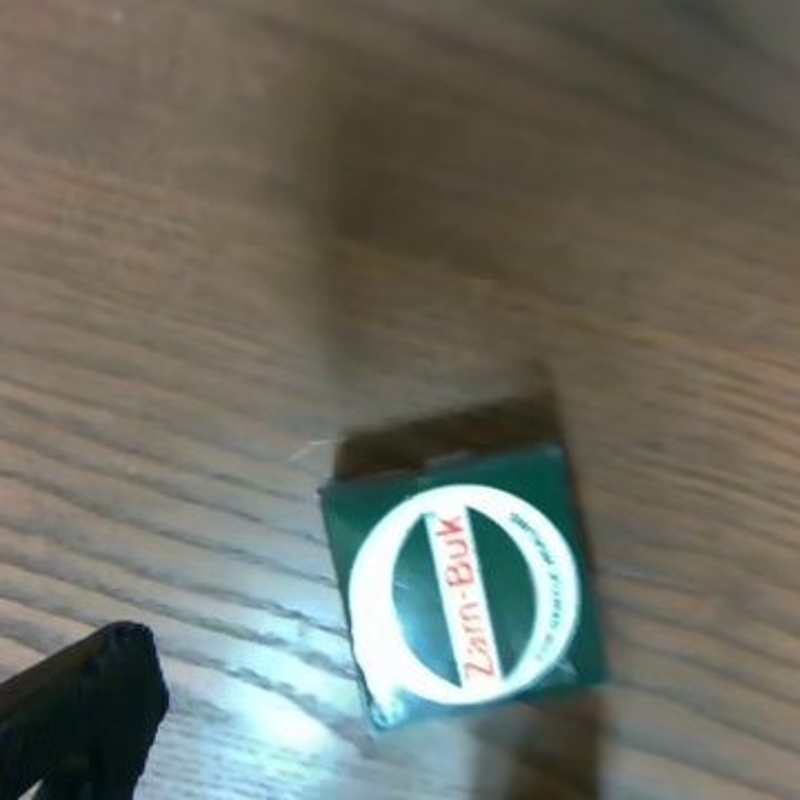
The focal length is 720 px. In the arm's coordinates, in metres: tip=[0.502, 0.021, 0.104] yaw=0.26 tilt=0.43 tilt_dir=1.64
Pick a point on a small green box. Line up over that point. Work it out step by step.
Small green box: at (463, 583)
Going straight down, the gripper lands at: (451, 526)
Error right in the picture ~ 0.002 m
Error up in the picture ~ -0.014 m
Picture right, in the arm's axes = (cos(yaw), sin(yaw)) = (cos(0.26), sin(0.26)) = (0.966, 0.257)
Picture up, in the arm's axes = (-sin(yaw), cos(yaw)) = (-0.257, 0.966)
Move = error right * picture right + error up * picture up = 0.002 * (0.966, 0.257) + (-0.014) * (-0.257, 0.966) = (0.006, -0.013) m
Target = tip + move = (0.502, 0.021) + (0.006, -0.013) = (0.508, 0.008) m
Length of the move = sqrt(0.006**2 + (-0.013)**2) = 0.014 m
Lined up to begin with (within 0.02 m)? 0.014 < 0.02, so yes
